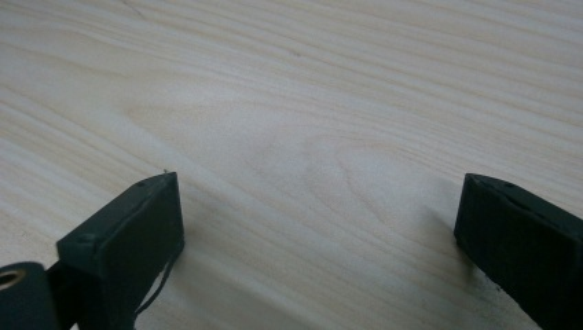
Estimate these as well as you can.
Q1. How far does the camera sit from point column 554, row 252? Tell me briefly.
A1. From the lens, point column 554, row 252 is about 5.8 cm away.

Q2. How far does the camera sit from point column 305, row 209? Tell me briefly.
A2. From the lens, point column 305, row 209 is about 10.4 cm away.

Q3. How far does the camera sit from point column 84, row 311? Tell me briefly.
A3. From the lens, point column 84, row 311 is about 5.5 cm away.

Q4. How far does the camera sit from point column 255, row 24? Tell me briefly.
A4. From the lens, point column 255, row 24 is about 14.8 cm away.

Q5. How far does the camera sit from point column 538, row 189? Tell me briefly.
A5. From the lens, point column 538, row 189 is about 10.7 cm away.

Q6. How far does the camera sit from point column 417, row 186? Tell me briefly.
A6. From the lens, point column 417, row 186 is about 10.8 cm away.

